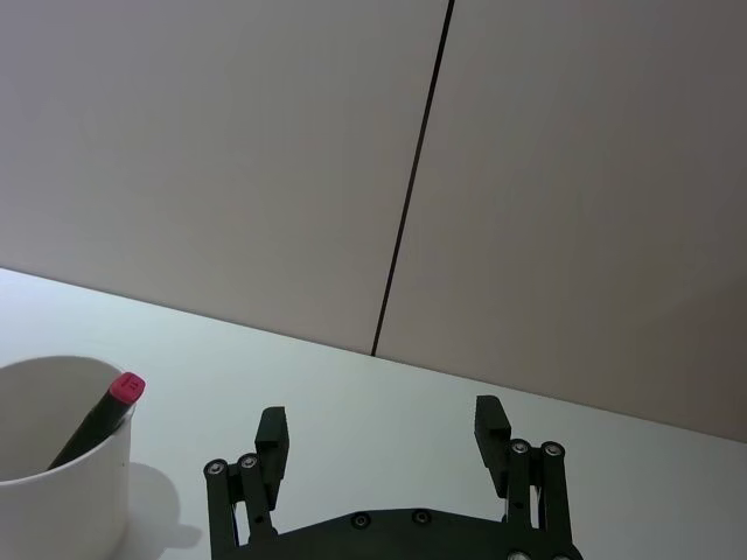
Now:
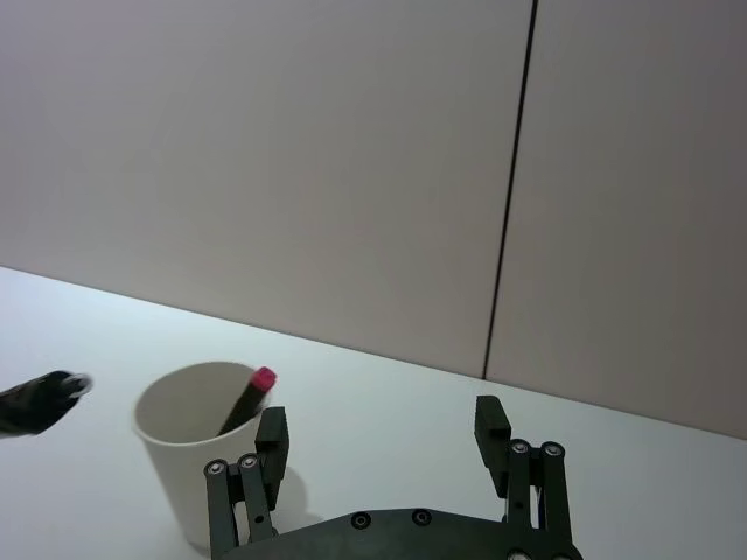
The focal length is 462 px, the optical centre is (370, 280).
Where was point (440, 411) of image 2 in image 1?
[329, 392]
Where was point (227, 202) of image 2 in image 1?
[74, 141]
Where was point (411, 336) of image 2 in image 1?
[299, 311]
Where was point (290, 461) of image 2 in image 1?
[157, 460]
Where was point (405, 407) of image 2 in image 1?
[292, 389]
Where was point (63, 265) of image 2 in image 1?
out of view
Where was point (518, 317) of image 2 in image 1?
[414, 297]
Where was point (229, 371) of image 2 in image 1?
[78, 369]
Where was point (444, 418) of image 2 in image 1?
[333, 400]
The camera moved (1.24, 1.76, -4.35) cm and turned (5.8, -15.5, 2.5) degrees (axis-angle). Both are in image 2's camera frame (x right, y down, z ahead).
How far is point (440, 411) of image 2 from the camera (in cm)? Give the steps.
Match in image 1: (329, 392)
Lens distortion: small
Without the rotation = (329, 392) rotated by (-5.8, 15.5, -2.5) degrees = (462, 444)
Disparity in y = 444 - 411 = 33 px
Pixels from centre = 444 - 280 = 164 px
Depth = (focal length · move down - pixels from centre · move ahead) / disparity = (462 · 1.76 - 164 · (-4.35)) / 33 = (813.12 - (-713.4)) / 33 = 1526.52 / 33 = 46.3 cm
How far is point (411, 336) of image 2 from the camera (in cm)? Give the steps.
Match in image 1: (299, 311)
Lens distortion: small
Without the rotation = (299, 311) rotated by (-5.8, 15.5, -2.5) degrees = (427, 359)
Disparity in y = 359 - 336 = 23 px
Pixels from centre = 359 - 280 = 79 px
Depth = (focal length · move down - pixels from centre · move ahead) / disparity = (462 · 1.76 - 79 · (-4.35)) / 23 = (813.12 - (-343.65)) / 23 = 1156.77 / 23 = 50.3 cm
